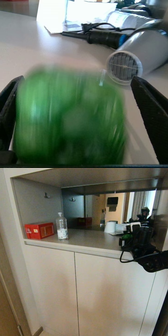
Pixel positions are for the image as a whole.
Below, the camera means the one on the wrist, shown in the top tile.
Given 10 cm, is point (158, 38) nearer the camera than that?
no
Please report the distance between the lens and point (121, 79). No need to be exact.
approximately 25 cm
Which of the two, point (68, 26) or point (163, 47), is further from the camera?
point (68, 26)
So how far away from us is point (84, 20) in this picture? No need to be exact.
approximately 51 cm
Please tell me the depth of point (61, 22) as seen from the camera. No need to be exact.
approximately 48 cm
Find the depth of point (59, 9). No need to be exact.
approximately 48 cm
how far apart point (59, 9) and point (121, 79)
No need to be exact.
approximately 36 cm
